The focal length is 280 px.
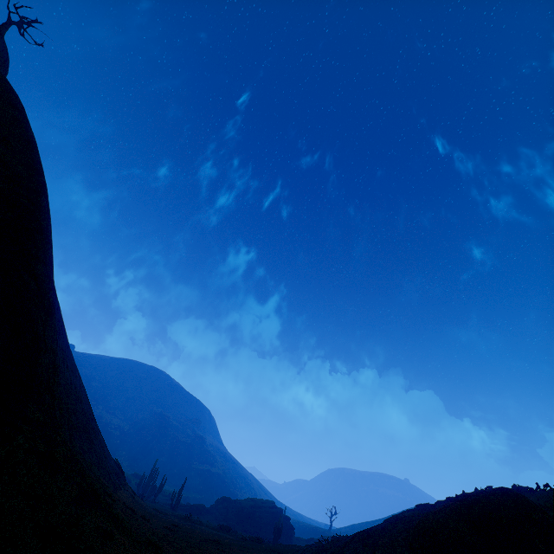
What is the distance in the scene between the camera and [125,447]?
78688 mm

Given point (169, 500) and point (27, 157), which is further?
point (169, 500)

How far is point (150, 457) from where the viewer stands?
7744 centimetres

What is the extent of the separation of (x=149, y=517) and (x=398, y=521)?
1347 centimetres

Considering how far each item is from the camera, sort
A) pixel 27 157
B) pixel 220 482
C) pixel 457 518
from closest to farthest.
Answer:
pixel 457 518
pixel 27 157
pixel 220 482

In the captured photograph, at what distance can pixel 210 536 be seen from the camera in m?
17.8

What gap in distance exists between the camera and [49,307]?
8.62 m

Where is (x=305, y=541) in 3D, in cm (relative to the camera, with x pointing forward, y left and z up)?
(5078, -516, -4848)

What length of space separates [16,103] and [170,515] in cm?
3310

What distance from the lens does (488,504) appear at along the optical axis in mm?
6895

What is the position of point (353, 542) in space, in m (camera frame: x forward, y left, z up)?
(12.59, -3.48, -12.05)

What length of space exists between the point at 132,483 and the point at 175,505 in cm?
2812

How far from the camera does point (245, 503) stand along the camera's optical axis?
46.9 m

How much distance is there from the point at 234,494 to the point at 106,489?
86.0 m

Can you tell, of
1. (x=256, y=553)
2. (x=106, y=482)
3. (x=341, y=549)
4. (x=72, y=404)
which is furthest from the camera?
(x=256, y=553)

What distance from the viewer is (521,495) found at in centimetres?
714

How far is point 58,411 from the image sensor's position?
8.89m

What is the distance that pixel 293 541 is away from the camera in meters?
50.6

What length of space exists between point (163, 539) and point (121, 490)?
37.1ft

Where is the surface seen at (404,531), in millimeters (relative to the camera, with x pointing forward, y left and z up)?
(11422, -5265, -10476)

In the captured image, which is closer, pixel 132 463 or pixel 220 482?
pixel 132 463

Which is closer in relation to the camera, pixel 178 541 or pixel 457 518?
pixel 457 518

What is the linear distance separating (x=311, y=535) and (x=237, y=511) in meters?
42.0
